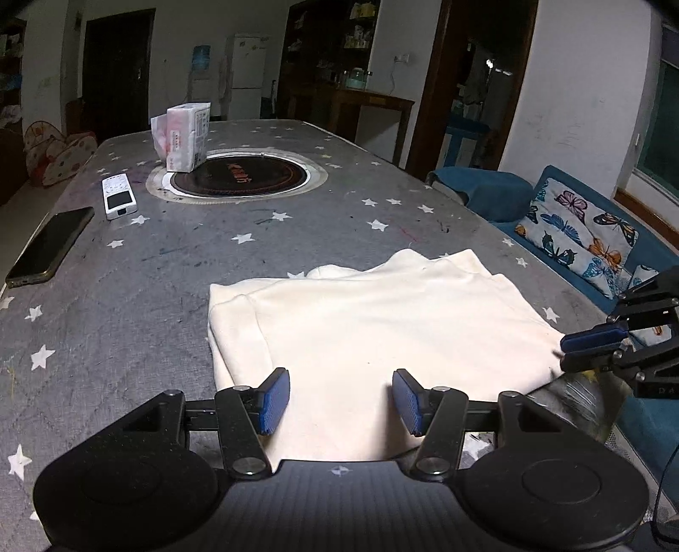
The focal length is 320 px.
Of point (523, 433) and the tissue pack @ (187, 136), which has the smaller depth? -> Point (523, 433) is nearer the lens.
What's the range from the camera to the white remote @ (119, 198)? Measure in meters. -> Roughly 0.34 m.
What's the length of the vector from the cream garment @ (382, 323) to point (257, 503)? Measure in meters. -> Somewhere around 0.17 m.
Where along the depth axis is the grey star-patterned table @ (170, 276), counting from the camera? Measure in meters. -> 0.25 m.
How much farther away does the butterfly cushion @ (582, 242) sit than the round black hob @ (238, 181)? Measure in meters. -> Close to 0.70 m.
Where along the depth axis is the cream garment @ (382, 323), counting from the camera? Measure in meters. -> Approximately 0.21 m.
